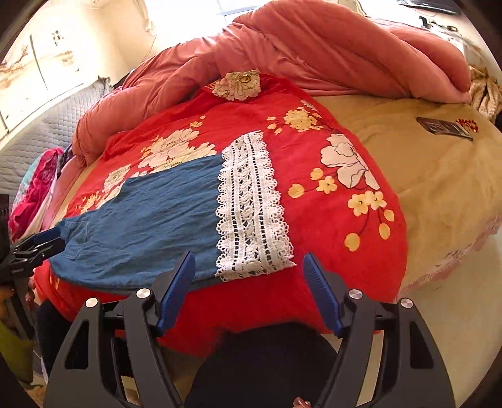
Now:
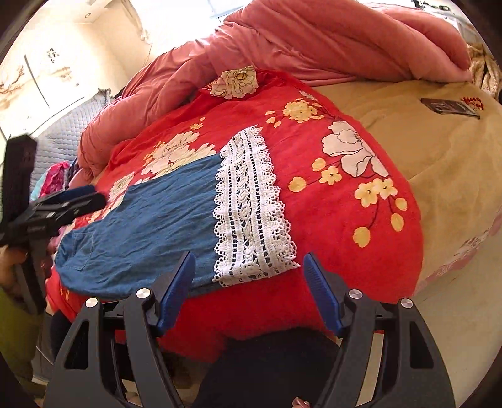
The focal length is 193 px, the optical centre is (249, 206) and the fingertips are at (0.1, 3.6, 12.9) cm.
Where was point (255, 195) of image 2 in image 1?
[258, 198]
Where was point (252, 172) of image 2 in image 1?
[255, 176]
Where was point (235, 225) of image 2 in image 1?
[237, 224]
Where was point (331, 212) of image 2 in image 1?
[326, 218]
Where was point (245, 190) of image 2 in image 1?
[248, 192]
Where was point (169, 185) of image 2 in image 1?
[169, 181]
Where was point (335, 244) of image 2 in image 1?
[329, 247]
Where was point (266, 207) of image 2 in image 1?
[268, 210]
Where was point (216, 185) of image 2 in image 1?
[218, 185]
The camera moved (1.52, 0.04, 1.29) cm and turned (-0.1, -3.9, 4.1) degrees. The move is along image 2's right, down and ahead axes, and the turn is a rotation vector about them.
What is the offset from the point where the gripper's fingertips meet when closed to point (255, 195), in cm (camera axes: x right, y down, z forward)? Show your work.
Match in image 1: (258, 198)
Lens distortion: small
With the camera's turn undone = (258, 198) rotated by (0.1, 3.9, -4.1) degrees = (271, 197)
Disparity in x = 271 − 255 = 16 px
Pixels from centre = 271 − 249 = 22 px
Depth = (focal length × move right − pixels from centre × move ahead) / disparity = (193 × 1.52 − 22 × 1.29) / 16 = (293.36 − 28.38) / 16 = 264.98 / 16 = 16.6 cm
Right of the camera = (x − centre x) × depth / focal length = (255 − 249) × 16.6 / 193 = 0.5 cm
Down from the camera = (y − centre y) × depth / focal length = (195 − 206) × 16.6 / 193 = -0.9 cm
Offset = (right, down, depth) − fingertips = (0.5, -0.9, 16.6) − (0.1, 3.6, 12.9) = (0.4, -4.5, 3.7) cm
Between the fingers? no
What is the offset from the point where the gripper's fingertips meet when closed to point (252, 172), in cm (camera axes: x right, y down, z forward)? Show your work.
Match in image 1: (255, 176)
Lens distortion: small
With the camera's turn undone = (255, 176) rotated by (0.1, 3.9, -4.1) degrees = (266, 175)
Disparity in x = 266 − 252 = 14 px
Pixels from centre = 266 − 249 = 17 px
Depth = (focal length × move right − pixels from centre × move ahead) / disparity = (193 × 1.52 − 17 × 1.29) / 14 = (293.36 − 21.93) / 14 = 271.43 / 14 = 19.4 cm
Right of the camera = (x − centre x) × depth / focal length = (252 − 249) × 19.4 / 193 = 0.3 cm
Down from the camera = (y − centre y) × depth / focal length = (172 − 206) × 19.4 / 193 = -3.4 cm
Offset = (right, down, depth) − fingertips = (0.3, -3.4, 19.4) − (0.1, 3.6, 12.9) = (0.2, -7.0, 6.5) cm
Between the fingers? no
